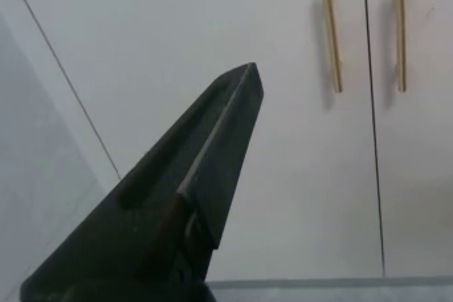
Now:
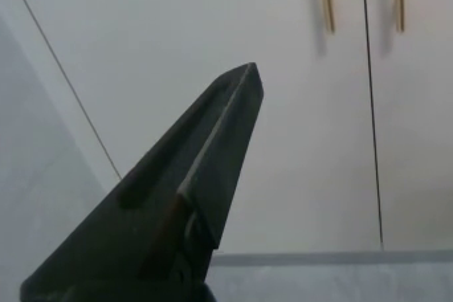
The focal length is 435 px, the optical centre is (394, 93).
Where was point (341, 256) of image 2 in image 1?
[344, 279]
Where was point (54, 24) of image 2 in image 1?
[81, 81]
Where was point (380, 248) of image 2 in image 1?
[382, 273]
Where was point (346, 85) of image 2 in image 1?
[351, 133]
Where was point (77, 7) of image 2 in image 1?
[103, 66]
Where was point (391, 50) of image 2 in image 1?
[393, 103]
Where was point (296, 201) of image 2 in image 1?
[303, 234]
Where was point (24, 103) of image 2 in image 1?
[52, 152]
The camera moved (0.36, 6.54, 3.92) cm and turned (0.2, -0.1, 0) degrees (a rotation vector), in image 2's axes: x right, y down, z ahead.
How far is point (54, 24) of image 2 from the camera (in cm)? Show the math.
Same point in image 1: (81, 81)
Lens distortion: too large to triangulate
Depth ~ 48.7 cm
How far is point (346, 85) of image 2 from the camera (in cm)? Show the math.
Same point in image 1: (351, 133)
Lens distortion: small
Without the rotation = (351, 133) rotated by (-0.2, 0.1, 0) degrees = (352, 135)
Shift in y = 135 - 85 = 50 px
Pixels from centre = 135 - 93 = 42 px
Depth = (focal length * move down - pixels from centre * move ahead) / shift = (435 * 6.54 - 42 * 3.92) / 50 = (2844.9 - 164.64) / 50 = 2680.26 / 50 = 53.6 cm
